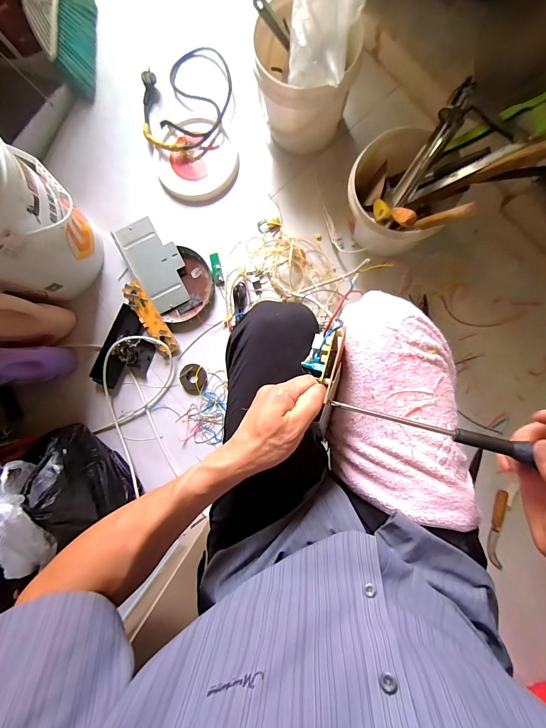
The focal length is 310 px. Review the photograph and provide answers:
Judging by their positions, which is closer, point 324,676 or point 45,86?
point 324,676

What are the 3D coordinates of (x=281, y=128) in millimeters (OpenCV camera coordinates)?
(20, -568, 753)

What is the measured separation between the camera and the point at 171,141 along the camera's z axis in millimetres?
823

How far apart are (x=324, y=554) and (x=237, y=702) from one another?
0.142 metres

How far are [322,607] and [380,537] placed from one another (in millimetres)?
130

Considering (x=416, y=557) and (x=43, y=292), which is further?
(x=43, y=292)

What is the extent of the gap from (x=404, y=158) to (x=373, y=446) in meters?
0.672

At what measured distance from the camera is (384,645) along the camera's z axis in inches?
9.13

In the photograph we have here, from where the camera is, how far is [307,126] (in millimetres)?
725

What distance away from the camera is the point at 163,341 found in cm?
80.9

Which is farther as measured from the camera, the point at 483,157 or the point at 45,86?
the point at 45,86

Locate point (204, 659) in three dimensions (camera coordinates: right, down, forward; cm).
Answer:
(-4.8, 20.8, 22.1)

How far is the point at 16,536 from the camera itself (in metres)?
0.546

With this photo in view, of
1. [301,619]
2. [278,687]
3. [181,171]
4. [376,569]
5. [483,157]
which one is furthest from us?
[181,171]

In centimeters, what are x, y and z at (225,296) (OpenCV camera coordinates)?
(-12.5, -17.7, 82.4)

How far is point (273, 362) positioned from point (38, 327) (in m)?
0.682

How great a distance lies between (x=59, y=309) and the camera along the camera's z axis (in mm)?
805

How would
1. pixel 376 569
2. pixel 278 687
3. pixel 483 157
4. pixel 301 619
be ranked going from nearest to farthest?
pixel 278 687 → pixel 301 619 → pixel 376 569 → pixel 483 157

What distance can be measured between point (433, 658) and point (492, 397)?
2.273 feet

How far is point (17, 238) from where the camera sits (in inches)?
23.68

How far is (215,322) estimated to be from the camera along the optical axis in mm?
825

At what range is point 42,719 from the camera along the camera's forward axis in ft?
0.611

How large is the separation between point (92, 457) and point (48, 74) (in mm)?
1084
